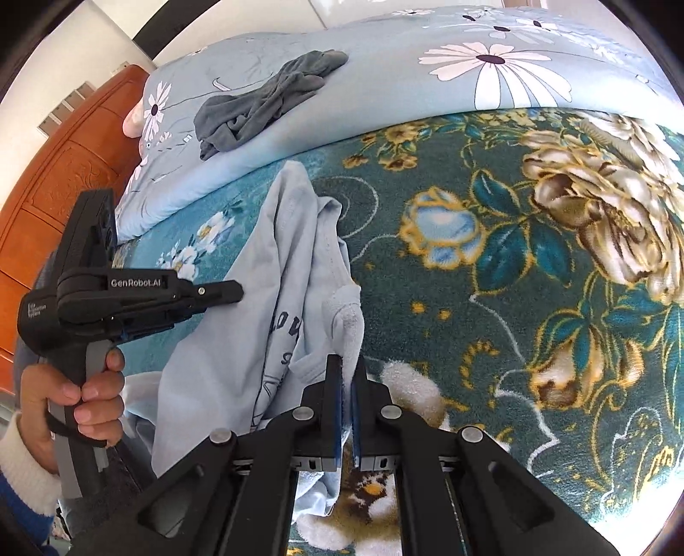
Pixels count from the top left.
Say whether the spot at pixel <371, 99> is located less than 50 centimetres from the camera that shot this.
Yes.

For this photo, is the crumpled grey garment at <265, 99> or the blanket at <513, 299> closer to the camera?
blanket

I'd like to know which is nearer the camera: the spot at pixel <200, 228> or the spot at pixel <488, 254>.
spot at pixel <488, 254>

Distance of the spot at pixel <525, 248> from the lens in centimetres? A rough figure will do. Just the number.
16

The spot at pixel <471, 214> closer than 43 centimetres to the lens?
Yes.

